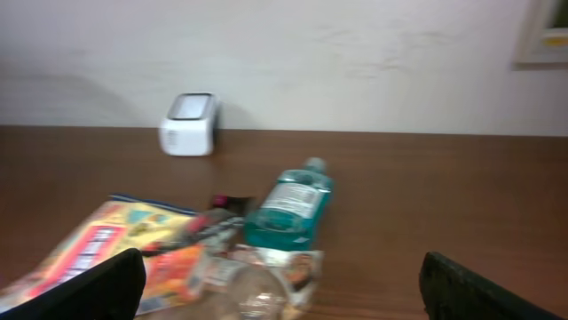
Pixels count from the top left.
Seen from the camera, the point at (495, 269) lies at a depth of 298 millimetres.
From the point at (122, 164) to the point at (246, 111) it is 266 millimetres.
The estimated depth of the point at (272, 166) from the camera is 502 millimetres.
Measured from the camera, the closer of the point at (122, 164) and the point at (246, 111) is the point at (122, 164).
